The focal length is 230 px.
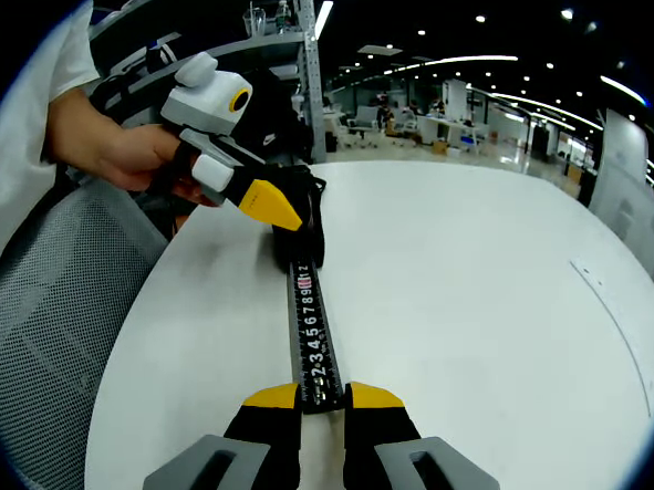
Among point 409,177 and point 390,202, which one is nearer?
point 390,202

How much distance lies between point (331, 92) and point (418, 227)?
5.74 meters

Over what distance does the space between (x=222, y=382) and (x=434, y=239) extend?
0.27 meters

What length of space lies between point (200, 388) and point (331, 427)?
9.6cm

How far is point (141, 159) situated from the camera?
0.17 metres

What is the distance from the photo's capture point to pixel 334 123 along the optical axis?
14.197ft

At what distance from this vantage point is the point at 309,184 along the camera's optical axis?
22.0 centimetres

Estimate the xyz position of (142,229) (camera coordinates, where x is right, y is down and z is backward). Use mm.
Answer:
(-274, -30, -269)

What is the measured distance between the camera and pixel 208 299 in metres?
0.20

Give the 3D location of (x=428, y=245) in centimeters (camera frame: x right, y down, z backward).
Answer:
(11.9, -0.2, -25.6)

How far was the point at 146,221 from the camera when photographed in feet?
0.92

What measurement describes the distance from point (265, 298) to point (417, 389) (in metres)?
0.15

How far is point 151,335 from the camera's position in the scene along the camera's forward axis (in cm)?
16.3

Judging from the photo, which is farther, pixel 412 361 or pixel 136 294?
pixel 136 294

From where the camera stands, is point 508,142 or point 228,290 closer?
point 228,290

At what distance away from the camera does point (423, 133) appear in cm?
407.6

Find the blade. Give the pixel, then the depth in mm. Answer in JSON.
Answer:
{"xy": [312, 334], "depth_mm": 134}

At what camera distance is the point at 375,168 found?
534 mm
